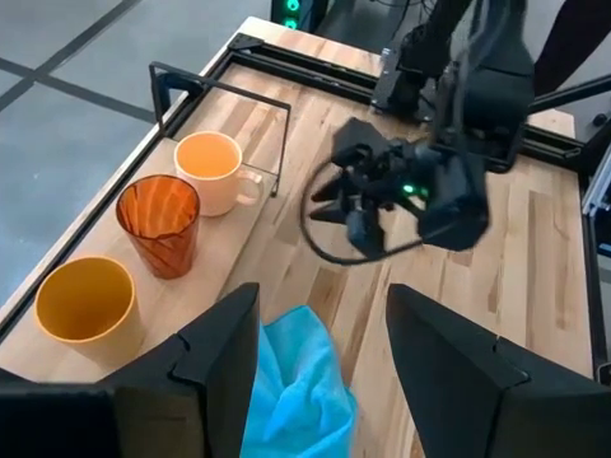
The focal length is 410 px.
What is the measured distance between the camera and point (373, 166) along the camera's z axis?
43.6cm

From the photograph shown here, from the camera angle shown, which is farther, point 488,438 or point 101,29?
point 101,29

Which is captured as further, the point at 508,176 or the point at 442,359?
the point at 508,176

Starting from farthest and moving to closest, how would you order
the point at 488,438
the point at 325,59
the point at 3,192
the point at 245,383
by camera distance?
the point at 3,192 → the point at 325,59 → the point at 245,383 → the point at 488,438

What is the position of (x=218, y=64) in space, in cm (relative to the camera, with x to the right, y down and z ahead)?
(-18.1, -34.2, 84.9)

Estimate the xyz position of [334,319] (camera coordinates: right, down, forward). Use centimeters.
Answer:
(3.9, 12.6, 57.2)

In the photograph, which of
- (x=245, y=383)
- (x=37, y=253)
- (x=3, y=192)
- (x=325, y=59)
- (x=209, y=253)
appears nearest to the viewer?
(x=245, y=383)

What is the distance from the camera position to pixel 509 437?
0.059m

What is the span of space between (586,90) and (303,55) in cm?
53.1

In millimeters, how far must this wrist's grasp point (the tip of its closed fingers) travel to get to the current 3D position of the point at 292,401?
403

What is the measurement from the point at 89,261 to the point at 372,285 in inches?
15.03

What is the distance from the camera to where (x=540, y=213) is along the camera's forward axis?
0.747 m

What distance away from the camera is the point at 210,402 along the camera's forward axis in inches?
2.37

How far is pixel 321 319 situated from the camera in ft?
1.868

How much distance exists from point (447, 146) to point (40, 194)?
172.6 centimetres

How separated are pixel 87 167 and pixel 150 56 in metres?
0.841

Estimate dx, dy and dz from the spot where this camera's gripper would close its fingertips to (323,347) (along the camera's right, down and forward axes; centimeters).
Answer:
(1.7, 13.2, 41.6)

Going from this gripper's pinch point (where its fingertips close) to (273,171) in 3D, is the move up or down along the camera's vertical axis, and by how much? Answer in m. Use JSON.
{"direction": "up", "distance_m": 0.120}

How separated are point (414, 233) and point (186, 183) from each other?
0.380 metres

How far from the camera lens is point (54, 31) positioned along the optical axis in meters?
2.242

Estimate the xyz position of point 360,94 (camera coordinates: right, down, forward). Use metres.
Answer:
(0.113, -0.275, 0.850)

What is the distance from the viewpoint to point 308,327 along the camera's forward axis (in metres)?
0.544

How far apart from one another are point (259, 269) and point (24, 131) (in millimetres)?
1770

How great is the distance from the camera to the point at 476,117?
1.223 ft

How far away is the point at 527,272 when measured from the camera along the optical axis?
66.5 centimetres

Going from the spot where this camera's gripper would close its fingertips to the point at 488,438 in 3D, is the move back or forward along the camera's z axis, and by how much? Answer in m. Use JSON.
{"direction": "back", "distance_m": 0.046}

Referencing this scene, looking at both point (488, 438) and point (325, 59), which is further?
point (325, 59)
